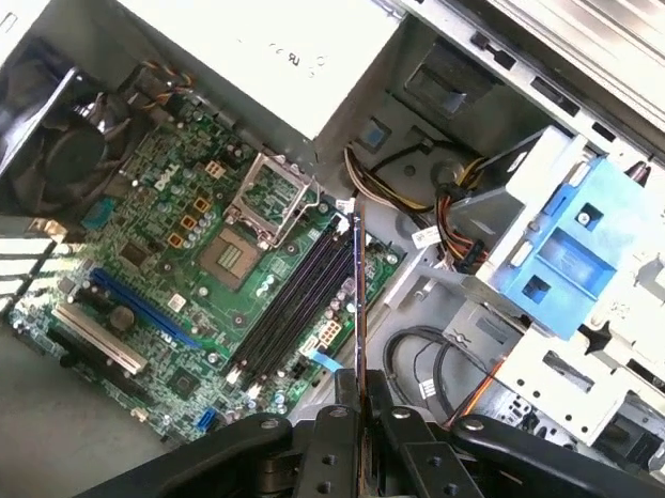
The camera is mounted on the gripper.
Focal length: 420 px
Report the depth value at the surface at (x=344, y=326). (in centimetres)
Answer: 35.5 centimeters from the camera.
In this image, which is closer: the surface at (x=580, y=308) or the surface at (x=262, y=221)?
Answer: Closer: the surface at (x=580, y=308)
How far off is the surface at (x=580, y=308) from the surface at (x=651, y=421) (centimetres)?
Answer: approx 8.6 centimeters
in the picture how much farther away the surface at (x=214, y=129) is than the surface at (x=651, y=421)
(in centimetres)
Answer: Close to 13.1 centimeters.
